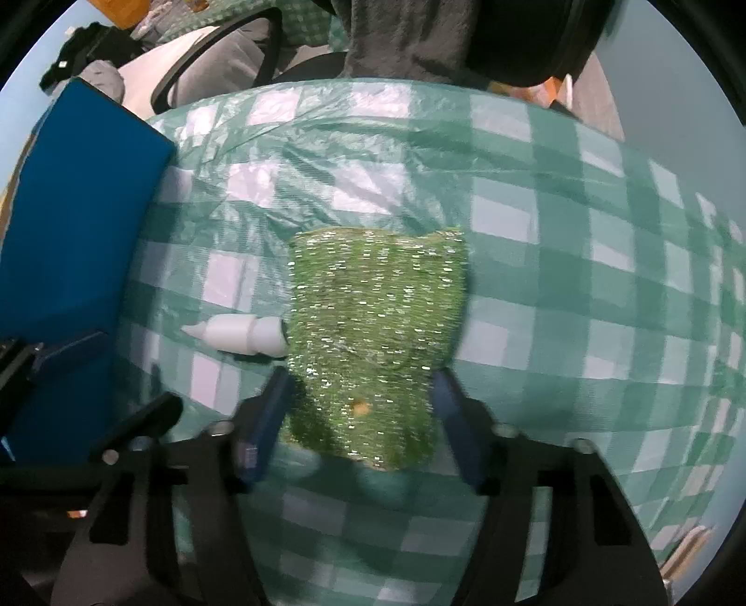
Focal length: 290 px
How wide does the glittery green scrubbing cloth at pixel (379,299) measure? Reply in plain English.
Answer: 2.7 inches, roughly.
